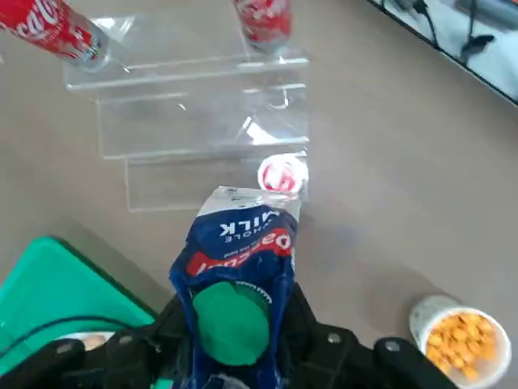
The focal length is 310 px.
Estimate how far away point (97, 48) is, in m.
0.338
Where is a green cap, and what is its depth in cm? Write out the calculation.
Location: (232, 311)
Edges: (198, 325), (268, 321)
Span in pixels = √((268 − 198)² + (325 − 321)²) = 70 px
Real span ≈ 2.5 cm
Distance from the camera = focal length × real span ÷ span in pixels = 310 × 2.5 ÷ 70 = 11.1 cm
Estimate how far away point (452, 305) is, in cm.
45.9
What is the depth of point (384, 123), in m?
0.482
